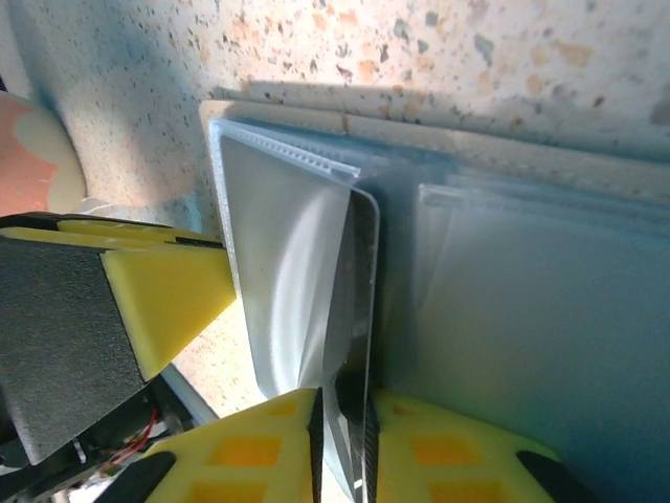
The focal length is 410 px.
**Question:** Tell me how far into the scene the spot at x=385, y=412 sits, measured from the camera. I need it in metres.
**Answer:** 0.076 m

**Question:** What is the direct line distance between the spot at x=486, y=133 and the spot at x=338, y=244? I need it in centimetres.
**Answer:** 3.8 cm

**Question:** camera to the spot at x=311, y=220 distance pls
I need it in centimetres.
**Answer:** 9.3 cm

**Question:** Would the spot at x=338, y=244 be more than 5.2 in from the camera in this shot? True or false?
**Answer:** false

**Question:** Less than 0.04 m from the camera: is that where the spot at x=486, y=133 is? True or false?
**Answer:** false

